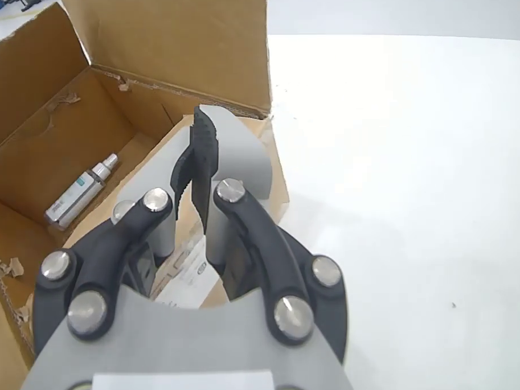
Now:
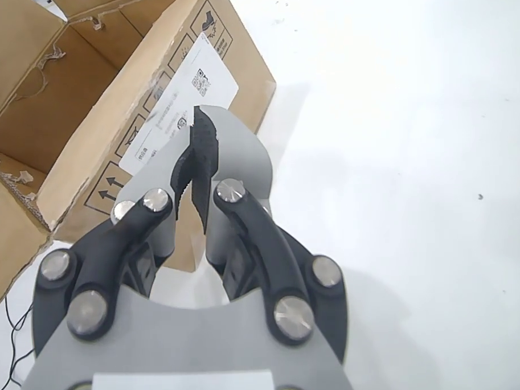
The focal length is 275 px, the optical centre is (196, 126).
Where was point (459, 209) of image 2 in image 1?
[434, 313]
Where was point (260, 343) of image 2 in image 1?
on the gripper
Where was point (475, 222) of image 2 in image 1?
[446, 326]
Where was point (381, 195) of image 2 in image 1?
[372, 294]
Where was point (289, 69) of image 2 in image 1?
[289, 155]
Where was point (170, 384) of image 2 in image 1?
on the gripper
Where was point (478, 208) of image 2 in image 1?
[449, 314]
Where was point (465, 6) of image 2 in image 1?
[439, 130]
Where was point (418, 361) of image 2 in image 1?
out of view
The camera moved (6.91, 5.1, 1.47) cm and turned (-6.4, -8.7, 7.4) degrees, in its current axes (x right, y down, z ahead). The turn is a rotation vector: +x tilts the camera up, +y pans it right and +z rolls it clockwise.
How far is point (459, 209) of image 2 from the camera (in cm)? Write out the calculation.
Match in image 1: (434, 313)
Lens distortion: too large to triangulate
Depth ≈ 18.2 cm
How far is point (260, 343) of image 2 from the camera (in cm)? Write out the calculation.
Match in image 1: it moves with the camera, so can't triangulate
Depth ≈ 5.5 cm
